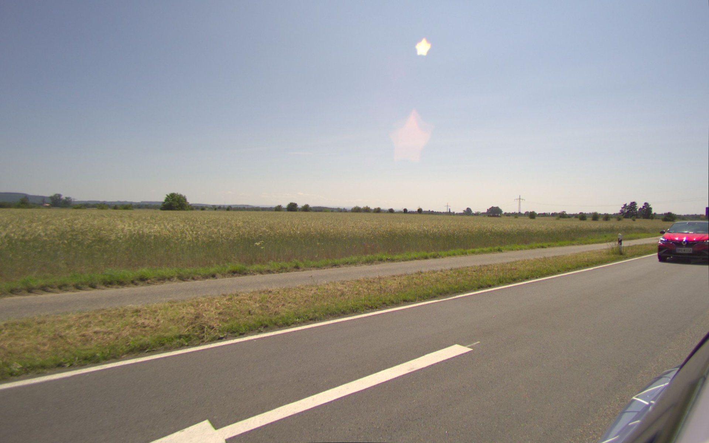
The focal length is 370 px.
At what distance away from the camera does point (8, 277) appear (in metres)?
8.75

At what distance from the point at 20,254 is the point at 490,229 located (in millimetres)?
21366

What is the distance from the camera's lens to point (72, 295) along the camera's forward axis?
7587mm

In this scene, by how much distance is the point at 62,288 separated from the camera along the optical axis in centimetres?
804

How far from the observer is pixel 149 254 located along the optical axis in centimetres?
1142

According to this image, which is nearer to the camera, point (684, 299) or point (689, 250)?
point (684, 299)

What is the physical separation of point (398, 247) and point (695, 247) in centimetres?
1111

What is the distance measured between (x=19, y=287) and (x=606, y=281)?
531 inches

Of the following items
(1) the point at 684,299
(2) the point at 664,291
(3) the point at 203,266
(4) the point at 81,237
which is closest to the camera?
(1) the point at 684,299

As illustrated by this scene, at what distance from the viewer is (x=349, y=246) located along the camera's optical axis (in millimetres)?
14949

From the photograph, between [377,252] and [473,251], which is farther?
[473,251]

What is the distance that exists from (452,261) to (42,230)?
13154 mm

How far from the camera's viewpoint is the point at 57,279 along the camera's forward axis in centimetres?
824

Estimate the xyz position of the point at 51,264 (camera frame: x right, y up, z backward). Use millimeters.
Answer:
(-7728, -1181, -9486)

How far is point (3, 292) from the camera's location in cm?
746

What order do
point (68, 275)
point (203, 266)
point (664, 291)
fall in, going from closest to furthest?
point (664, 291), point (68, 275), point (203, 266)

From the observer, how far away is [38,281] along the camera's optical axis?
8018mm

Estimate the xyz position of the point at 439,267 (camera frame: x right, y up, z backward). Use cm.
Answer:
(302, -164, -1237)

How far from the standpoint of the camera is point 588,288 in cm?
827

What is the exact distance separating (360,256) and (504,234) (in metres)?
12.7

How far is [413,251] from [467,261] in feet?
9.17

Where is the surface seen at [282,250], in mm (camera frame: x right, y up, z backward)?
(-2447, -1176, -13291)

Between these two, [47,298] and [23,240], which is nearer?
[47,298]
